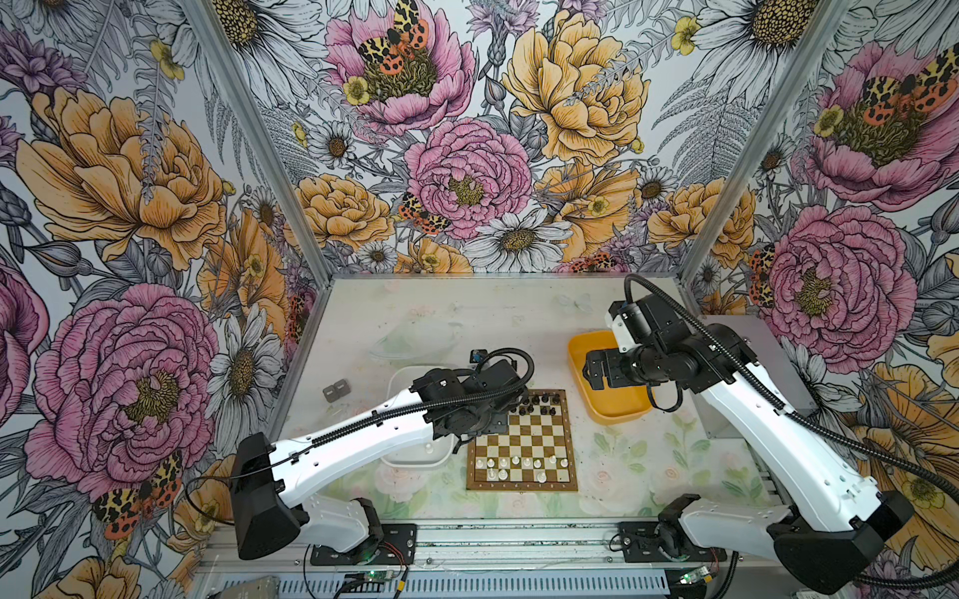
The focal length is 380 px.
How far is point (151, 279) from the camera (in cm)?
63.4
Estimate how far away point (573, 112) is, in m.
0.91
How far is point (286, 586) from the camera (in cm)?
70.8
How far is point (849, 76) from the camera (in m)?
0.72
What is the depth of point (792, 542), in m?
0.43
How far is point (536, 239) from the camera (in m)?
1.19
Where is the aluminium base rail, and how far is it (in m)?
(443, 545), 0.766 m
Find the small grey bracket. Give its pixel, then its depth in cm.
(341, 388), 96.2 cm
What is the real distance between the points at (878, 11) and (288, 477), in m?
1.17
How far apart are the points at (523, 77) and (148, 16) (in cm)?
68.2
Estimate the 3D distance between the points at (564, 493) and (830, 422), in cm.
55.2
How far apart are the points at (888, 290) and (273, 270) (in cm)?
131.0
